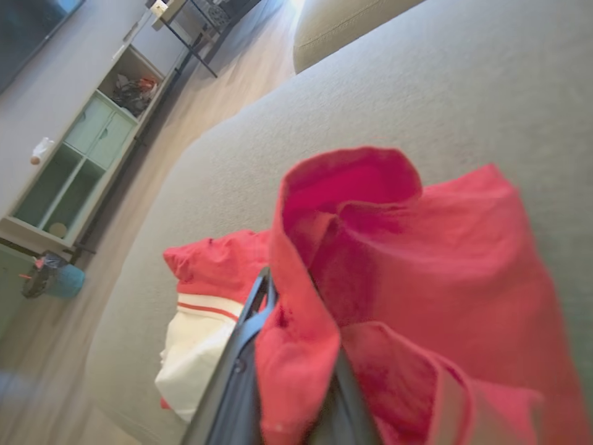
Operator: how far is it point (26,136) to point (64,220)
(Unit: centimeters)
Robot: 64.0 cm
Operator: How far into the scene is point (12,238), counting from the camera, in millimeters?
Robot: 1906 mm
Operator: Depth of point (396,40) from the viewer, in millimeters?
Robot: 305 mm
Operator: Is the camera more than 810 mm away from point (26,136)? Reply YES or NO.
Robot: YES
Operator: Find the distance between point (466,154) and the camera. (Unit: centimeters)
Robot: 19.3 cm
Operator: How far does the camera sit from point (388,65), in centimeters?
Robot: 28.9 cm
